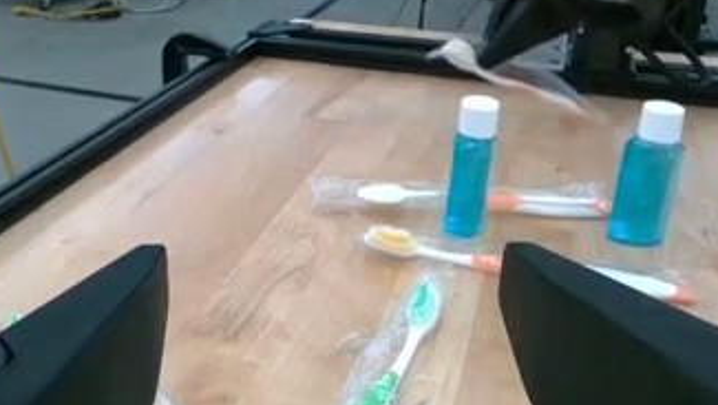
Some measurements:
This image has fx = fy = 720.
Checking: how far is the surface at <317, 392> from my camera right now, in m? around 0.35 m
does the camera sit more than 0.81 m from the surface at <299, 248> no
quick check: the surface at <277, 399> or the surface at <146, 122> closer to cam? the surface at <277, 399>
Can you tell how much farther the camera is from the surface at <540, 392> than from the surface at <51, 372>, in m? around 0.04 m
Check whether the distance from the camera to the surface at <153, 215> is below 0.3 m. no
